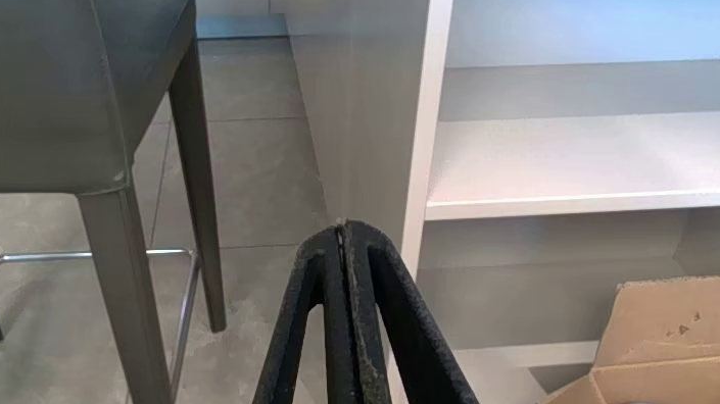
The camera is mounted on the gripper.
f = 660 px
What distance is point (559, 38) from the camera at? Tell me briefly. Point (559, 38) is at a depth of 96.1 cm.
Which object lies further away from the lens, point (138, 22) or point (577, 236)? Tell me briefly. Comparing how far point (138, 22) and point (577, 236) are from the camera, the farther is point (577, 236).
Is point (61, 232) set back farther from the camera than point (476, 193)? Yes.
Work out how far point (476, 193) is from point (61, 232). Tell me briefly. The direct distance between point (476, 193) and point (61, 232) works out to 106.5 cm.
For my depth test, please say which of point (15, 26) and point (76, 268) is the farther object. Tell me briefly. Of the pair point (15, 26) and point (76, 268), the one farther out is point (76, 268).
